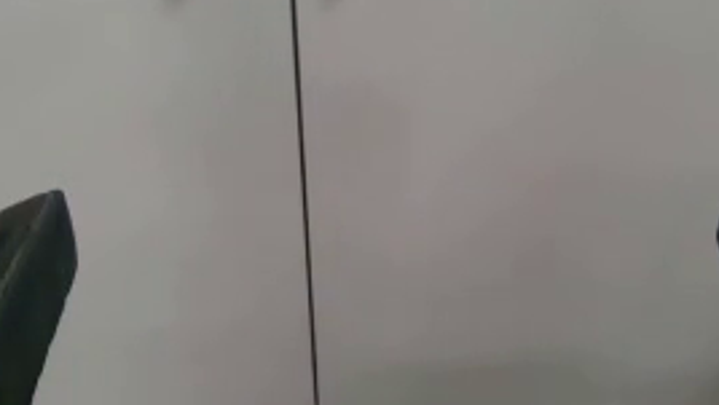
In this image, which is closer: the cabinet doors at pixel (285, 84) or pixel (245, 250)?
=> The cabinet doors at pixel (285, 84), it seems.
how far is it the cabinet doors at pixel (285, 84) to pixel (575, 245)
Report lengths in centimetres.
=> 20.7 centimetres
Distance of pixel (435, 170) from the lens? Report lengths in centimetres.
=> 49.0 centimetres.
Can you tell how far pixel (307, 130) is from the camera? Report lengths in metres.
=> Estimated at 0.467 metres.
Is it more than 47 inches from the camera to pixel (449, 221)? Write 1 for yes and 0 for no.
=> 0
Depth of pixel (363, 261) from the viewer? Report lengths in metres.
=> 0.532 metres, roughly.
